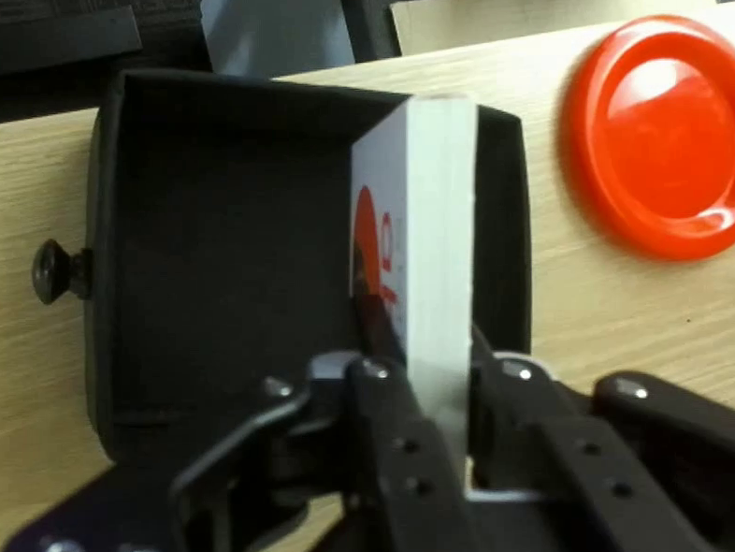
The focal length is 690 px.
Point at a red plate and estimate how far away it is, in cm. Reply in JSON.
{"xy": [670, 135], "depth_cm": 37.6}
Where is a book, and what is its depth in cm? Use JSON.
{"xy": [440, 229], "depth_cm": 13.4}
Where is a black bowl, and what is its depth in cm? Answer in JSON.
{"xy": [230, 249], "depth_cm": 29.8}
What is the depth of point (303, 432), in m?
0.118
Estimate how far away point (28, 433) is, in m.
0.274
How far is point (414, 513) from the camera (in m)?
0.083
